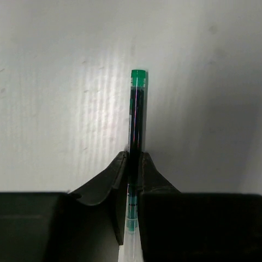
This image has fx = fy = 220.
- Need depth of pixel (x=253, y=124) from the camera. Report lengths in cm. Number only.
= 13.8
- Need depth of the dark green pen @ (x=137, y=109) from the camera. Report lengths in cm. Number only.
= 14.3
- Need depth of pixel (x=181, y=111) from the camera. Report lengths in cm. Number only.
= 14.2
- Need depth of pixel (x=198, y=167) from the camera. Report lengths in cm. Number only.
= 14.7
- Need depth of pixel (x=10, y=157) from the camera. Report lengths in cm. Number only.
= 16.3
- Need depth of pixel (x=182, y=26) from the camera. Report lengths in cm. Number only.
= 13.3
